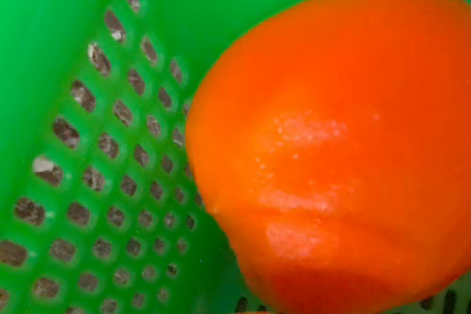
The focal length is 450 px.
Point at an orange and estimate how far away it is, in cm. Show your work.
Location: (362, 124)
Edge pixels: (295, 5), (438, 291)
Apparent span = sqrt((438 - 295)**2 + (291 - 5)**2) = 320 px
True span ~ 6.3 cm
Depth = focal length * true span / apparent span = 450 * 6.3 / 320 = 8.9 cm
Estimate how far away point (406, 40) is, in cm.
8.6
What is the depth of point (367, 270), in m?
0.09
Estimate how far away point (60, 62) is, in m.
0.08
